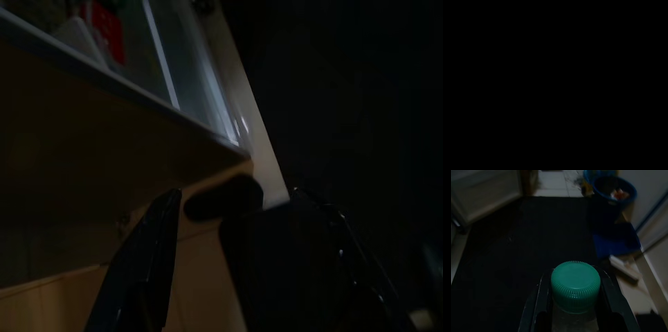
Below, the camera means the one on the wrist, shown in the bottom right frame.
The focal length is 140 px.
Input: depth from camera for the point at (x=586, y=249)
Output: about 936 mm
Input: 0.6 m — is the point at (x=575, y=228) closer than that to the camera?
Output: no
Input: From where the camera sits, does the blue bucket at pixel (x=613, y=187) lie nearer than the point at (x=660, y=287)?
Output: no
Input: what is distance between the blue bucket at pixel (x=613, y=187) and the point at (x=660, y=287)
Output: about 695 mm
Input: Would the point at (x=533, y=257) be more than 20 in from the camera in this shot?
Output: yes
